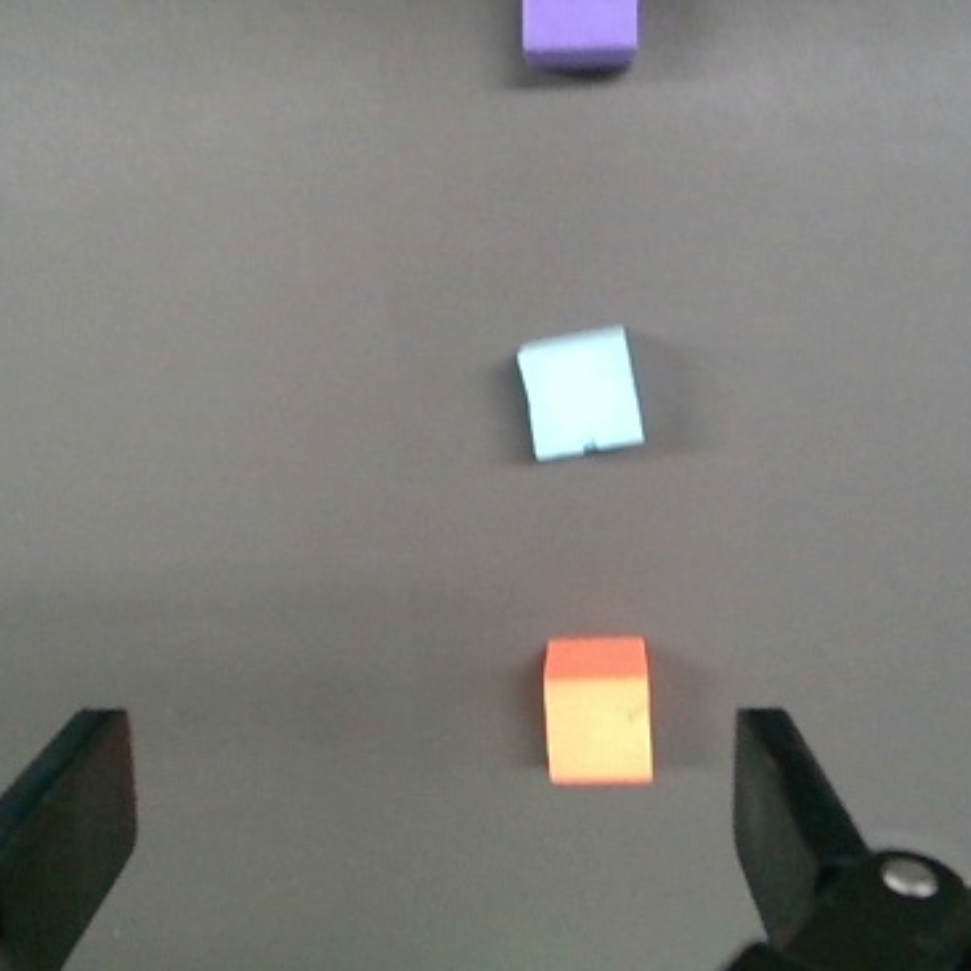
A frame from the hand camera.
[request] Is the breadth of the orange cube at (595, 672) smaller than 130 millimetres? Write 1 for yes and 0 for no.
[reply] 1
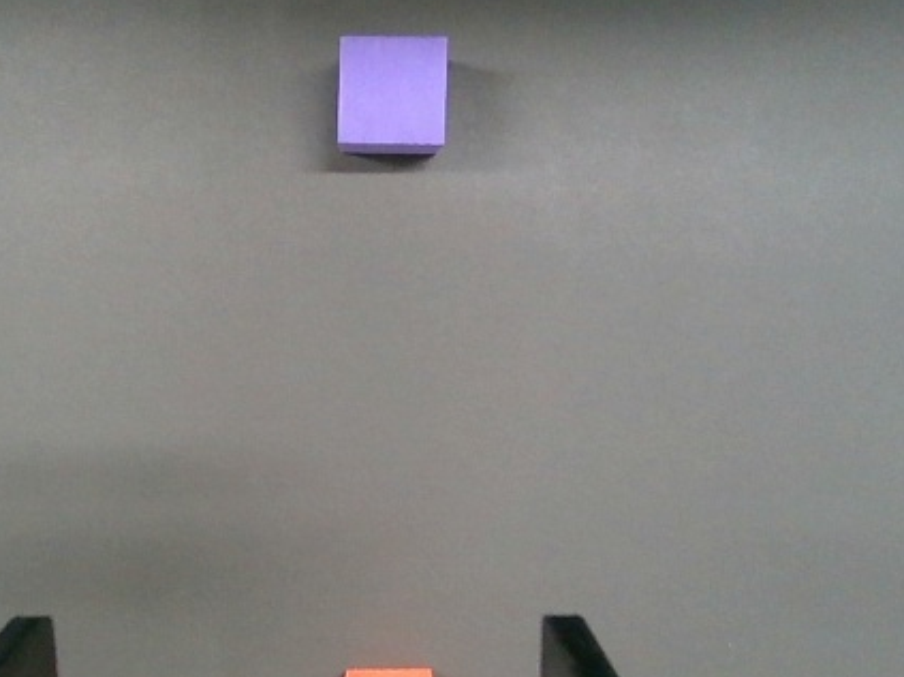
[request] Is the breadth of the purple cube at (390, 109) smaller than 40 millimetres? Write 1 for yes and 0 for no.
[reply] 0
